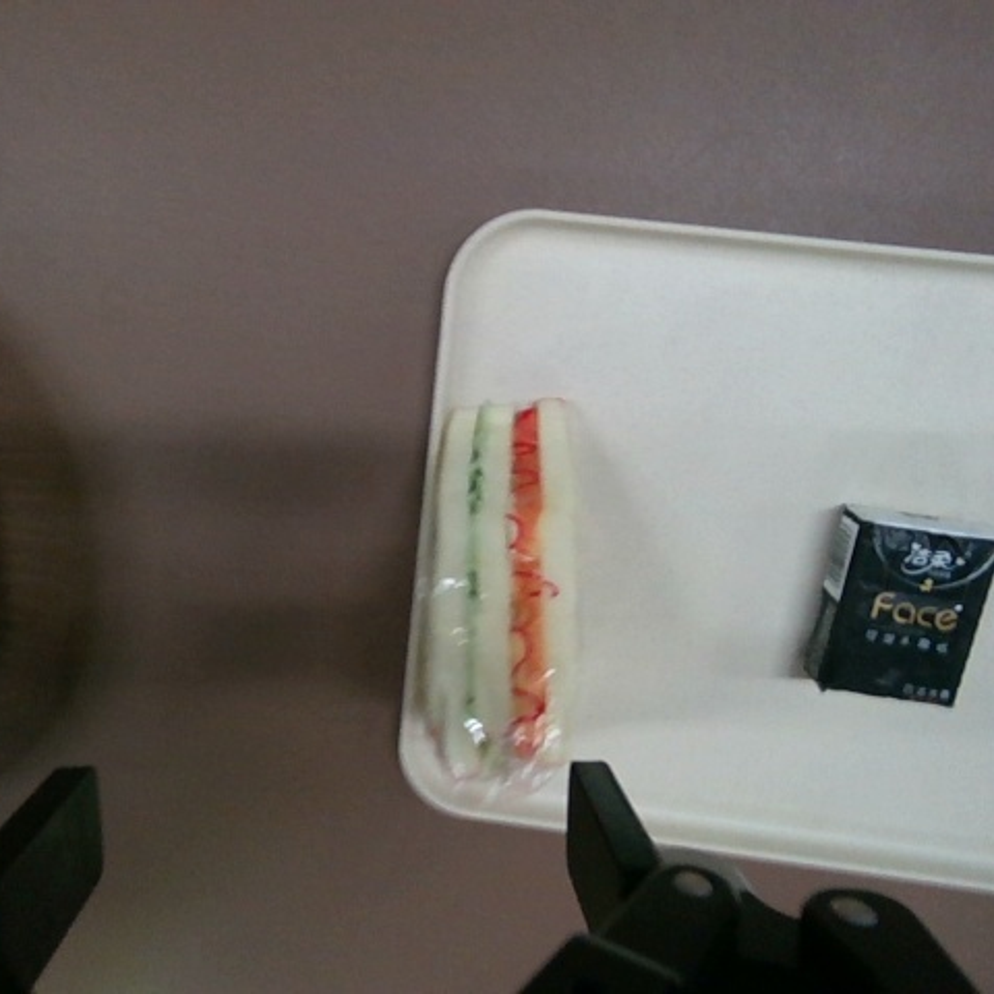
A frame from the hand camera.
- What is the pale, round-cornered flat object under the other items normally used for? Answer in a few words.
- Holding or carrying items
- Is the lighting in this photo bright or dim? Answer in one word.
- Dim
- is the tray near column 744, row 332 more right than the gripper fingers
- Yes.
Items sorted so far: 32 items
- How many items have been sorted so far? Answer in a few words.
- 32 items
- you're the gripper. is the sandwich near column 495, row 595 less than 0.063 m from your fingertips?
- No.
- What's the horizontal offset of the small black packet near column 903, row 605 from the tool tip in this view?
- Looks like 0.193 m to the right.
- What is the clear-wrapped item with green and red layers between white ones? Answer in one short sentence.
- It is a sandwich wrapped in clear plastic.
